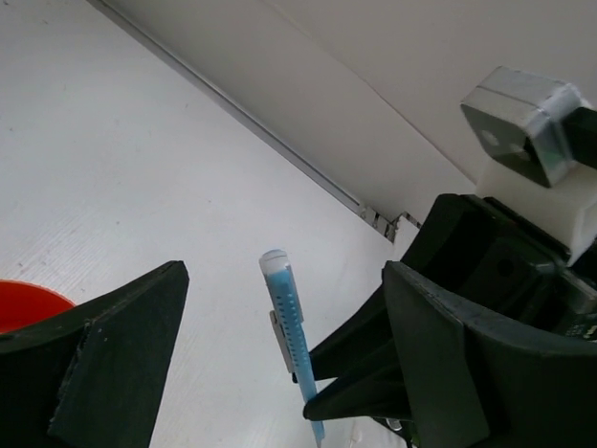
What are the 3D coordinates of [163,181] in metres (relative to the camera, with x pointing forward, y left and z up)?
(0.489, 0.177, 0.056)

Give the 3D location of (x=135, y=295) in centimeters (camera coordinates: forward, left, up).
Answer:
(10.5, 4.6, -2.0)

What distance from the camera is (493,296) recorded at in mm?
151

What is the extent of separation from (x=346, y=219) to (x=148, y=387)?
22.12 inches

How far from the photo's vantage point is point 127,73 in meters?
0.550

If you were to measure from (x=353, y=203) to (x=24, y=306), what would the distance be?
55.4 centimetres

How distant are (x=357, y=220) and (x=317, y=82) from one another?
249 mm

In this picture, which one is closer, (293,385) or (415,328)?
(415,328)

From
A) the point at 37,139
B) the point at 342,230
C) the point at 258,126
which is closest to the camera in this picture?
the point at 37,139

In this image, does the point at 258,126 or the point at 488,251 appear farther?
the point at 258,126

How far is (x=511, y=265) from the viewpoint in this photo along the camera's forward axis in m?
0.149

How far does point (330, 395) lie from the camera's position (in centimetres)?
17.3

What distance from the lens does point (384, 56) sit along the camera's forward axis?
0.593m

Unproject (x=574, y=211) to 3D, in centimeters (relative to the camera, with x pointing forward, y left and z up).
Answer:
(14.9, -11.1, 0.5)

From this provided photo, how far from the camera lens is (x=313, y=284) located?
0.539 meters

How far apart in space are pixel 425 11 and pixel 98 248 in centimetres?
53.6

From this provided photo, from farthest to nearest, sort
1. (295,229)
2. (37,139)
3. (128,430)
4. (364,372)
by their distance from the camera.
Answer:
(295,229) → (37,139) → (364,372) → (128,430)

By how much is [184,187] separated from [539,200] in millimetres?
430

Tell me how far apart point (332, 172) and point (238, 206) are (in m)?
0.262

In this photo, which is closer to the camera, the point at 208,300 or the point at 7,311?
the point at 7,311

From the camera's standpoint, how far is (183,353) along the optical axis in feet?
1.290

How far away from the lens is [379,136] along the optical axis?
0.673 meters

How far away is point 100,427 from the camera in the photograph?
8.7cm
